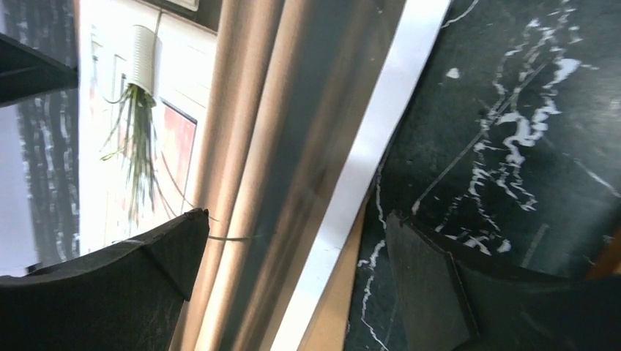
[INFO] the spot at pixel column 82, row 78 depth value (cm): 30
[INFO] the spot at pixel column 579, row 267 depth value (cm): 12
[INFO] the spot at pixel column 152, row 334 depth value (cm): 10
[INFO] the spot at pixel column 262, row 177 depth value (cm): 19
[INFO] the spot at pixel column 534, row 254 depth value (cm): 13
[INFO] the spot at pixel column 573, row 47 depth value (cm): 11
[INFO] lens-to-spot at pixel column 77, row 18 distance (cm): 29
